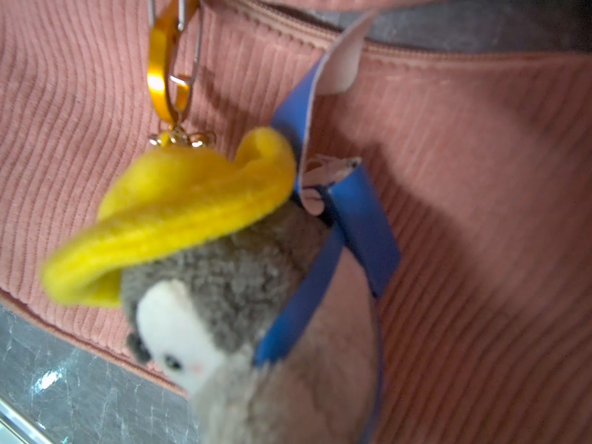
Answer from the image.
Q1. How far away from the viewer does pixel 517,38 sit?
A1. 0.070 meters.

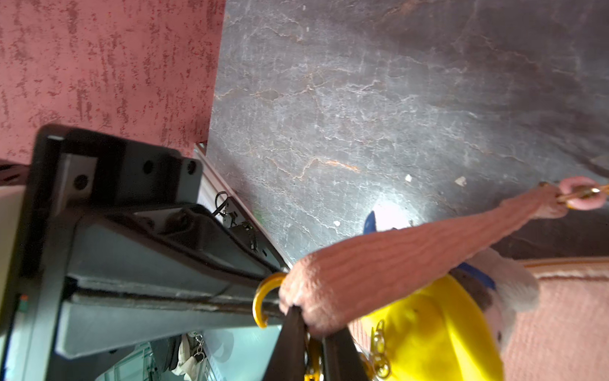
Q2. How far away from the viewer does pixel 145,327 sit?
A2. 0.094 meters.

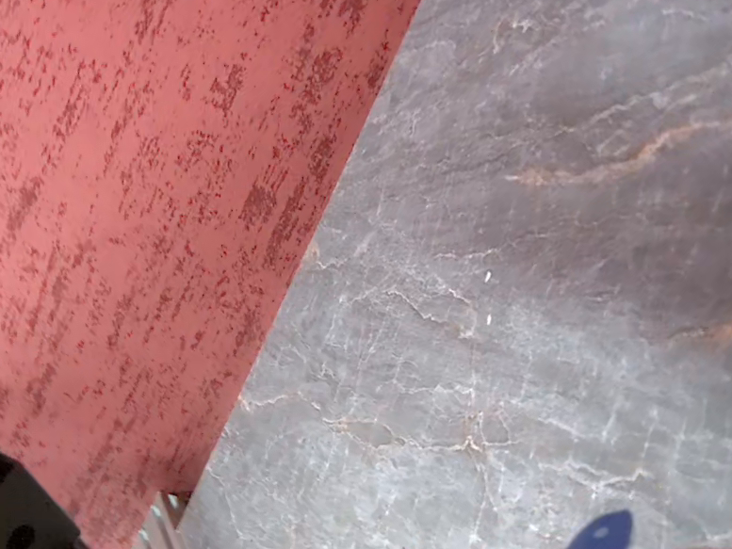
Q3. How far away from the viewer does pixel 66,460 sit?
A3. 0.607 meters.

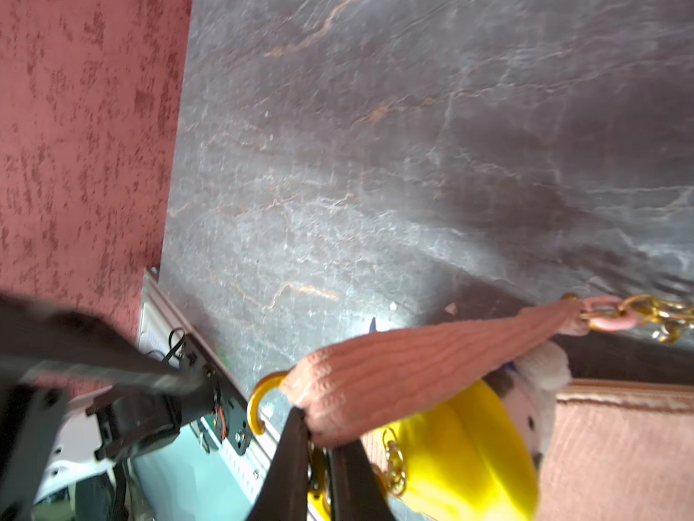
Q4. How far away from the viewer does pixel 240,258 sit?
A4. 0.390 meters.

